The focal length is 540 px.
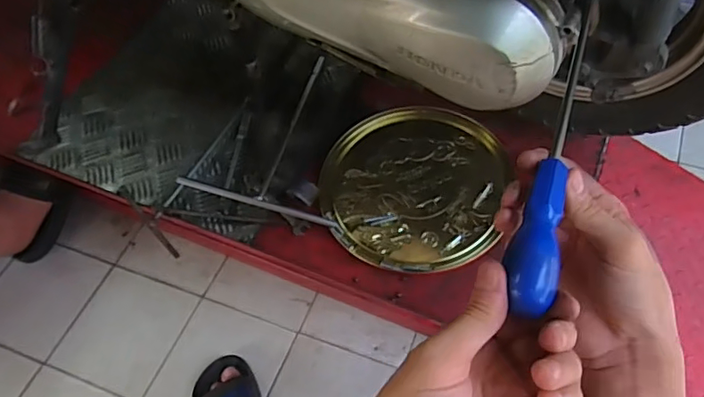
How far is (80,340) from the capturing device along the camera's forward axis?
1038mm

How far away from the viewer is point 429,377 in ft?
0.762

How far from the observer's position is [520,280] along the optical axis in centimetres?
25.2

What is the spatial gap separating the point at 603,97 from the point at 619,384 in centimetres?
39.3

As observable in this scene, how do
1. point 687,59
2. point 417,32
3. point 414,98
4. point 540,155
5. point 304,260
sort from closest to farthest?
point 540,155 → point 417,32 → point 687,59 → point 304,260 → point 414,98

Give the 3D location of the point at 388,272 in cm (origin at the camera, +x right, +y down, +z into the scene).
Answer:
(4.8, 9.2, 67.2)

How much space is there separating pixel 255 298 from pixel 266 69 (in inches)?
17.00

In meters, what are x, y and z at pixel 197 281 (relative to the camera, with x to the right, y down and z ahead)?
(-0.287, 0.156, 1.066)

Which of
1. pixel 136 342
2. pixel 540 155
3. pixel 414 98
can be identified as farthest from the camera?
pixel 136 342

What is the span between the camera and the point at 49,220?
1123mm

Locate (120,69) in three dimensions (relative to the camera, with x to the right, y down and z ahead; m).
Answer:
(-0.376, -0.214, 0.940)

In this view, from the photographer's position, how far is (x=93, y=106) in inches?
34.85

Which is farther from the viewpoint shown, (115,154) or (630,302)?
(115,154)

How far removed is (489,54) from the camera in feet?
1.499

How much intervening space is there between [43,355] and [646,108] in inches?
41.57

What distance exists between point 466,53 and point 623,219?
0.721 feet

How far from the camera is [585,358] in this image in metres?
0.306

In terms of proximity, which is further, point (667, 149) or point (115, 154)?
point (667, 149)

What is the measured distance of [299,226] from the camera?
0.721 metres

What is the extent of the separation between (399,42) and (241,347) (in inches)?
26.67

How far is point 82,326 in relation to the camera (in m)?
1.051

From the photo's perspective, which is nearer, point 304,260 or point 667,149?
point 304,260

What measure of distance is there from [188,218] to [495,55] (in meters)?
0.475
